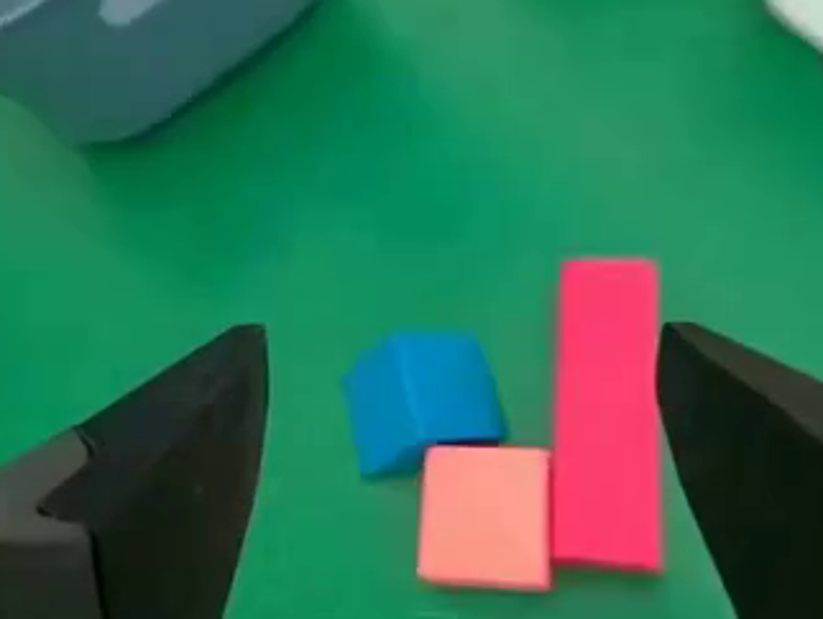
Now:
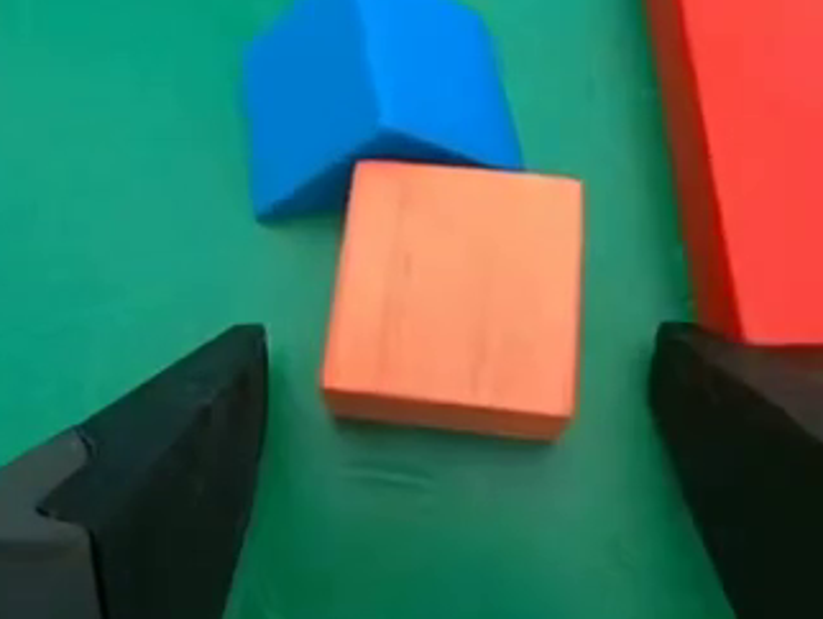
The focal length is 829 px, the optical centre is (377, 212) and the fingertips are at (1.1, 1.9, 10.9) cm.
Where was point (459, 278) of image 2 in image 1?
[481, 512]
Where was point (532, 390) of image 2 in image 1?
[524, 570]
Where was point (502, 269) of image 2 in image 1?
[504, 506]
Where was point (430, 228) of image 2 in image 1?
[470, 480]
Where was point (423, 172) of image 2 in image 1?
[465, 450]
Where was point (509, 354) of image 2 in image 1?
[511, 551]
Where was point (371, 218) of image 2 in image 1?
[438, 475]
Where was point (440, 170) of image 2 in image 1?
[474, 448]
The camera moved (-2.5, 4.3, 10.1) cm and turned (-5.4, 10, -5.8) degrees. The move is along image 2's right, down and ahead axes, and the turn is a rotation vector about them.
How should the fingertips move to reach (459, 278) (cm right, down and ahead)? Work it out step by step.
Same point in image 1: (481, 512)
Lens distortion: small
Corrected for the turn = (481, 512) rotated by (5.4, -10, 5.8) degrees = (309, 427)
Disparity in x = 309 - 459 = -150 px
Pixels from centre = 309 - 377 = -68 px
Depth = (focal length * move right - pixels from centre * move ahead) / disparity = (829 * (-2.5) - (-68) * 10.1) / (-150) = (-2072.5 - (-686.8)) / (-150) = -1385.7 / (-150) = 9.2 cm
Right of the camera = (x - centre x) * depth / focal length = (459 - 377) * 9.2 / 829 = 0.9 cm
Down from the camera = (y - centre y) * depth / focal length = (278 - 212) * 9.2 / 829 = 0.7 cm
Offset = (right, down, depth) - fingertips = (0.9, 0.7, 9.2) - (1.1, 1.9, 10.9) = (-0.2, -1.2, -1.7) cm
Between the fingers? maybe
